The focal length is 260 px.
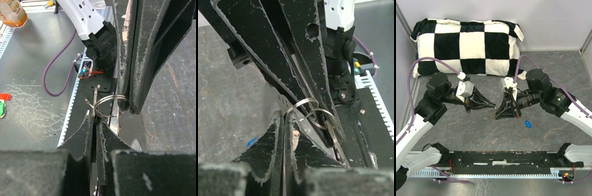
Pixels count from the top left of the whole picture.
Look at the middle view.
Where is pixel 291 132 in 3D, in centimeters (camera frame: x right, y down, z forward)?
(-0.2, 1.4, 10.9)

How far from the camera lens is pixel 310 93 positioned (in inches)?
6.36

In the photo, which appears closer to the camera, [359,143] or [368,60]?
[359,143]

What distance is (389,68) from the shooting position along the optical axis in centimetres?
63.0

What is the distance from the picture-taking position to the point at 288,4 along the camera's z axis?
130mm

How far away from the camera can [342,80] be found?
1.949 feet

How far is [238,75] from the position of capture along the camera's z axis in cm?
64.5

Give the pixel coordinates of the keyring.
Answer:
(311, 113)

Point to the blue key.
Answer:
(251, 142)

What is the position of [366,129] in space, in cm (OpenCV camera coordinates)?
(14.3, 6.2, 53.7)

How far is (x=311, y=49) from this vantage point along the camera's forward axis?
14.9 centimetres

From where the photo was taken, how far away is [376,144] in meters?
0.517

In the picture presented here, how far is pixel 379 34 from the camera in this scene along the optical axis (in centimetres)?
70.2

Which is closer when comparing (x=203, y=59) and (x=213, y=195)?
(x=213, y=195)

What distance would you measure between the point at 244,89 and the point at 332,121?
1.553 ft

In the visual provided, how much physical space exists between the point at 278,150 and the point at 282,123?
3.2 cm

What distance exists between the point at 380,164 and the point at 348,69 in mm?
222

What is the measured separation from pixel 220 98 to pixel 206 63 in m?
0.131

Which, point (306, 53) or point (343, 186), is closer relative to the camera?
point (343, 186)
